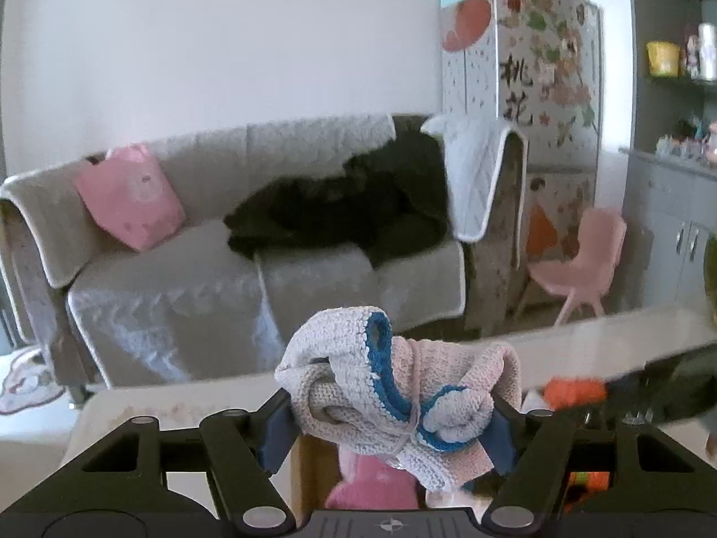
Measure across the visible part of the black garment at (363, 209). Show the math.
Physical size ≈ 63.3 cm
Edges: (244, 254), (446, 179)
Size in pixels = sqrt((446 - 244)^2 + (254 - 179)^2) = 215 px
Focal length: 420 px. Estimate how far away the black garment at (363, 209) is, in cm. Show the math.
Depth = focal length * physical size / size in pixels = 420 * 63.3 / 215 = 123.7 cm
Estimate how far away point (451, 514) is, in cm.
6.1
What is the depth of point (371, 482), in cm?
29.0
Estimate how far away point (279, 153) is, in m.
1.470
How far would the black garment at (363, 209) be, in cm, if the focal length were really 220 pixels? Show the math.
Depth = focal length * physical size / size in pixels = 220 * 63.3 / 215 = 64.8 cm
